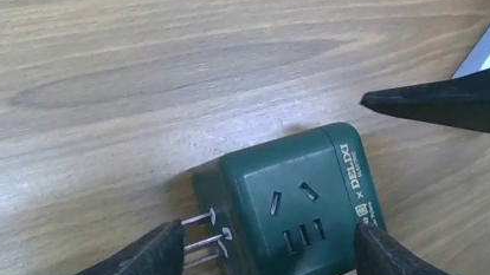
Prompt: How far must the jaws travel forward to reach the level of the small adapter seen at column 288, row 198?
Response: 1.7 cm

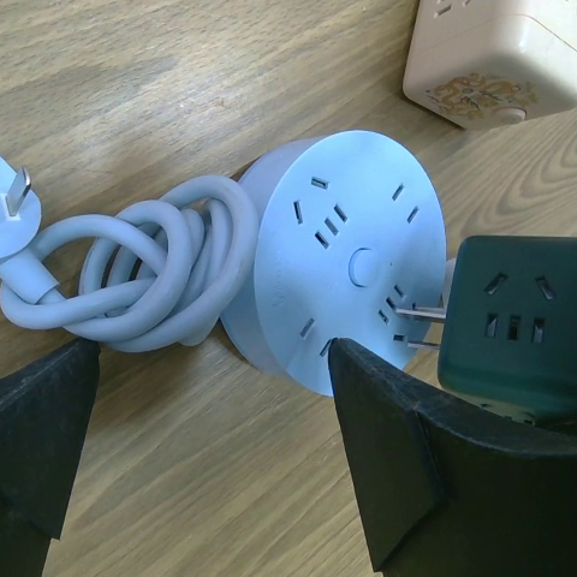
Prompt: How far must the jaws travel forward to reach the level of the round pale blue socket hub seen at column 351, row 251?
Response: 3.8 cm

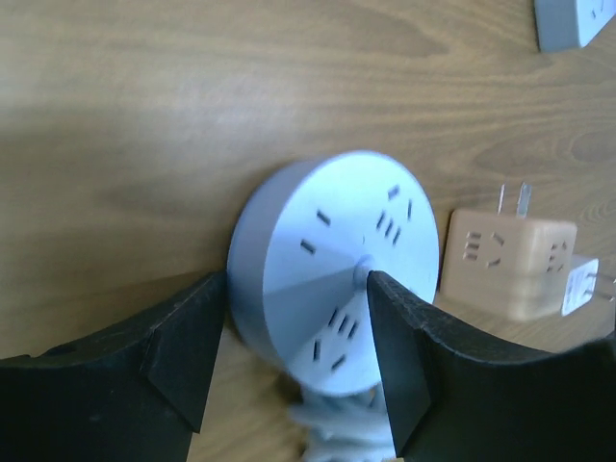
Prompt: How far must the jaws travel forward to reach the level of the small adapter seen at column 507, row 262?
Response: 3.7 cm

